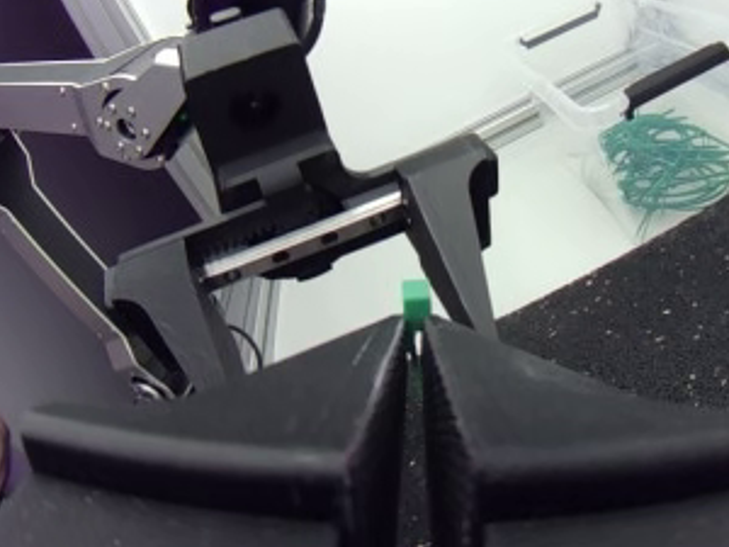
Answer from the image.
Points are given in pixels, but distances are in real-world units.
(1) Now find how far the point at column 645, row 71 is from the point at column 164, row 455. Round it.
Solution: 80 cm or so.
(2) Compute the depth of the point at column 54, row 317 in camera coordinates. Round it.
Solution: Roughly 141 cm.
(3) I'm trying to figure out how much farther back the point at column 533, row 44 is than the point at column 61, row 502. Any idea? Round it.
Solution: Just about 57 cm.
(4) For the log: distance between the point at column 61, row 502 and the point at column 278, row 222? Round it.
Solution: About 17 cm.
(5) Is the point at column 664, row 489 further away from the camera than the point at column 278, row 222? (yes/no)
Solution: No
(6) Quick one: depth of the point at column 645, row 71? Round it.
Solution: 67 cm.
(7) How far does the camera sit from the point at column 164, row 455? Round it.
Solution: The point at column 164, row 455 sits about 4 cm away.
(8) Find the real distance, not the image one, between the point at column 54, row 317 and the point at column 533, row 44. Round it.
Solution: Somewhere around 142 cm.
